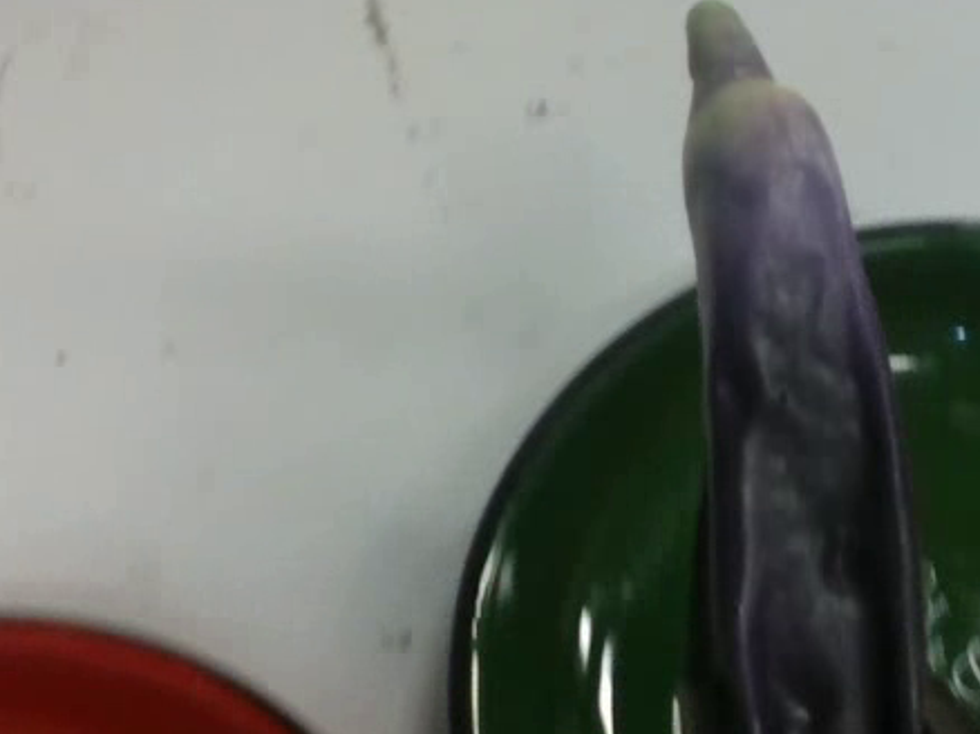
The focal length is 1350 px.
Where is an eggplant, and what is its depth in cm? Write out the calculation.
Position in the image: (797, 533)
Edge pixels: (707, 476), (899, 474)
Size in the image = √((899 - 707)² + (476 - 474)²) = 192 px
Actual size ≈ 2.3 cm
Distance from the camera = focal length × actual size / size in the image = 1350 × 2.3 / 192 = 16.2 cm
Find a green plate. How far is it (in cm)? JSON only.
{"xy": [567, 623], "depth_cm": 31.4}
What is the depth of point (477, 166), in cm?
38.4
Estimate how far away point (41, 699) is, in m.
0.302
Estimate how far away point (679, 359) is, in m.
0.323
